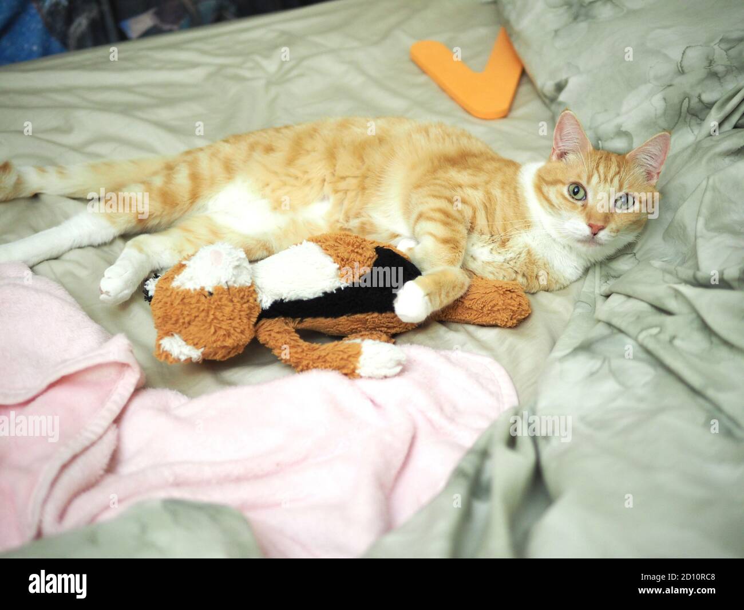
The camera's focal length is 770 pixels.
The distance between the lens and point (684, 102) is 71.8 cm.
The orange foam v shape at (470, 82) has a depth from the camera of 90.3 cm.
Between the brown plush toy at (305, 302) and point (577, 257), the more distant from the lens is point (577, 257).
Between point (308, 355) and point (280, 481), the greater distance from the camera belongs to point (308, 355).
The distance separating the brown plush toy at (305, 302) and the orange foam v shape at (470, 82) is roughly 42.3 cm.
